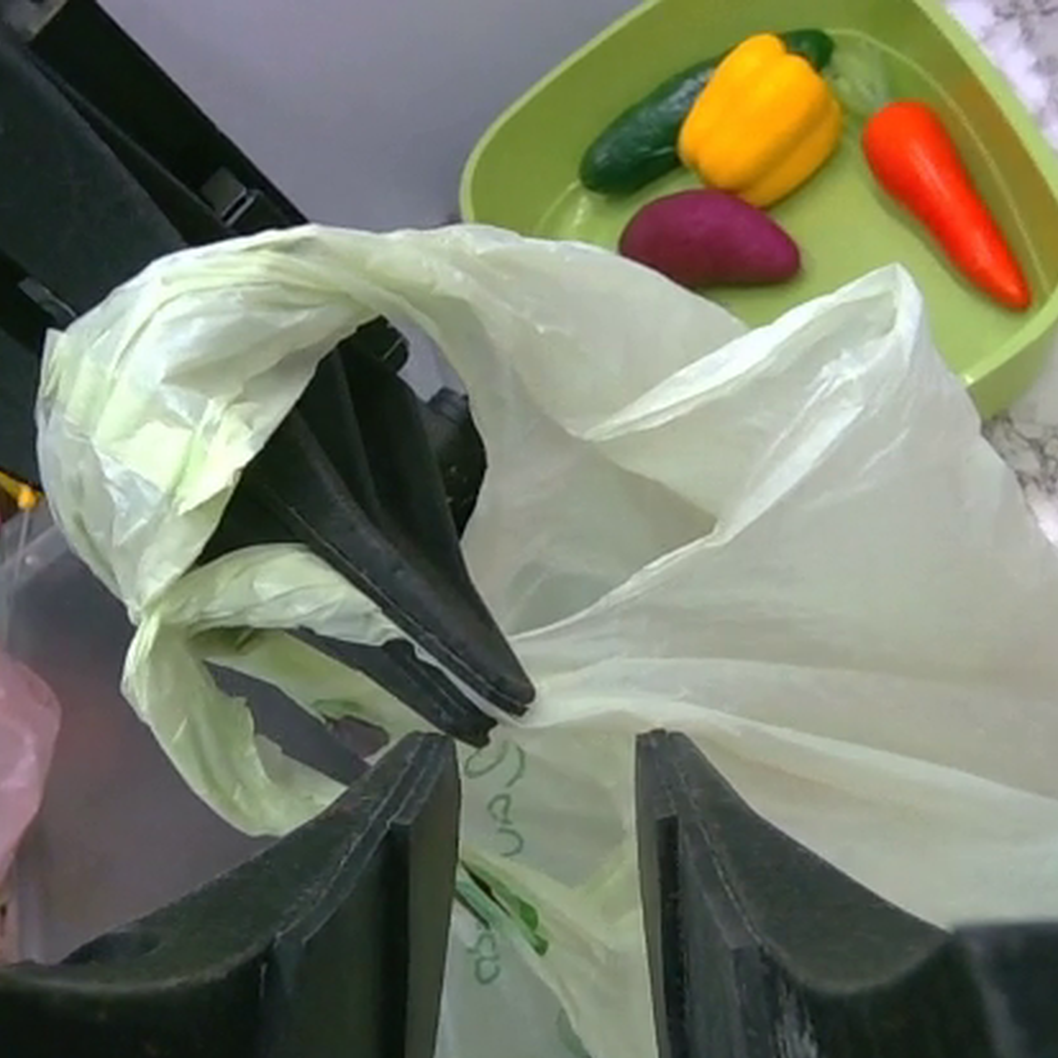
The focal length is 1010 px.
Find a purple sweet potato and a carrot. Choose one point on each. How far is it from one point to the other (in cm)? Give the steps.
Purple sweet potato: at (710, 236), depth ≈ 57.7 cm
Carrot: at (941, 180), depth ≈ 52.4 cm
Gap across the image ≈ 11.5 cm
Depth gap = 57.7 - 52.4 = 5.3 cm
Total distance = sqrt(gap across the image^2 + depth gap^2) = sqrt(11.5^2 + 5.3^2) = 12.7 cm
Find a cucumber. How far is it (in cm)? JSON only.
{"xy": [672, 126], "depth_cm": 62.0}
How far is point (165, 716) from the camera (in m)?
0.149
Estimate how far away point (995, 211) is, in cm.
51.5
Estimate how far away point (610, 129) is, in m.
0.646
